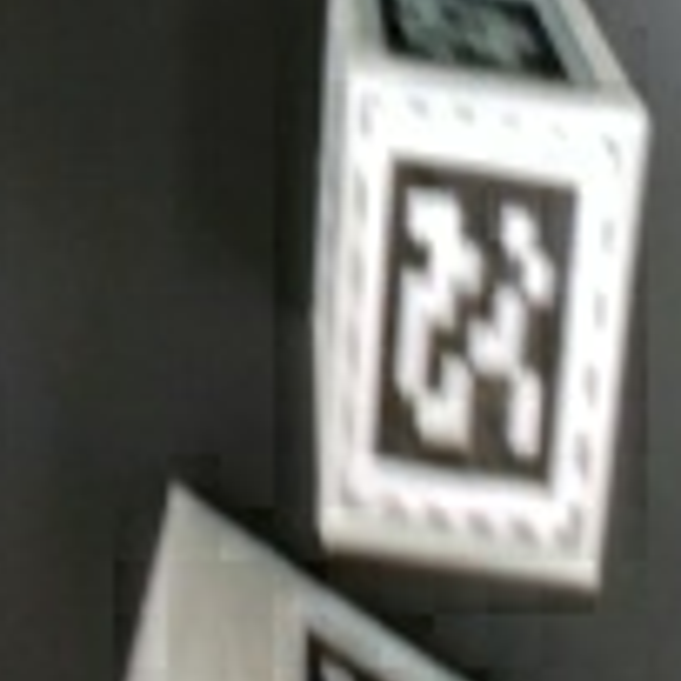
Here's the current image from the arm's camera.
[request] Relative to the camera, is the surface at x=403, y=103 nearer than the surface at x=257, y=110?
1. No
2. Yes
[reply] 2
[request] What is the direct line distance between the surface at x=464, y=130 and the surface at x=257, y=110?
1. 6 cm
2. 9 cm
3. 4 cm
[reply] 3
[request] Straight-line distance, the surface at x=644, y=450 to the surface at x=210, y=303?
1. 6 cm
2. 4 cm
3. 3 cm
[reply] 1
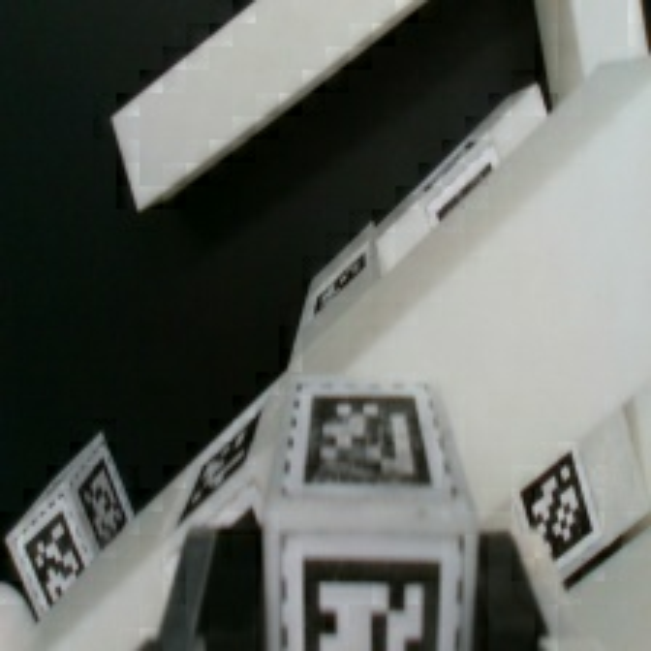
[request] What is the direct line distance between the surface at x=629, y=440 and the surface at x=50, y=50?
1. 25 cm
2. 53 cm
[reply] 1
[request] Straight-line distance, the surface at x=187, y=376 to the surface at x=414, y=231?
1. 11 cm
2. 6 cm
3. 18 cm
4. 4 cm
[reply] 1
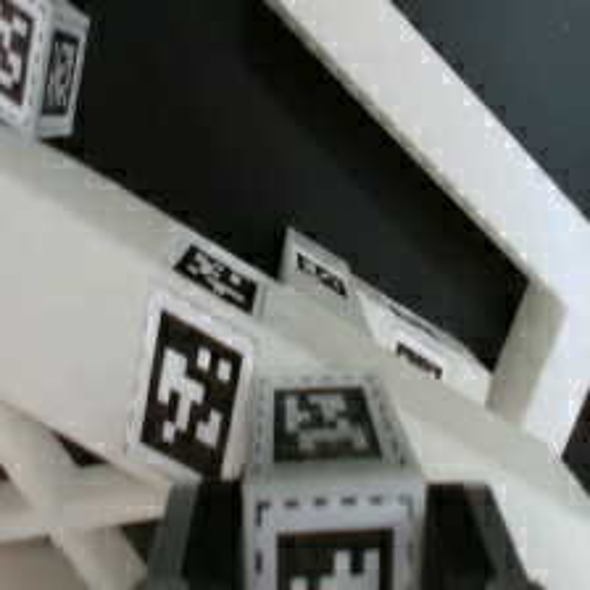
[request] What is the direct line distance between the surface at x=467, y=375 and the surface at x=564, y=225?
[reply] 5 cm
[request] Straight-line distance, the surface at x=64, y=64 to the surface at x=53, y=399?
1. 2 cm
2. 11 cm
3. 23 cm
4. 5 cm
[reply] 2
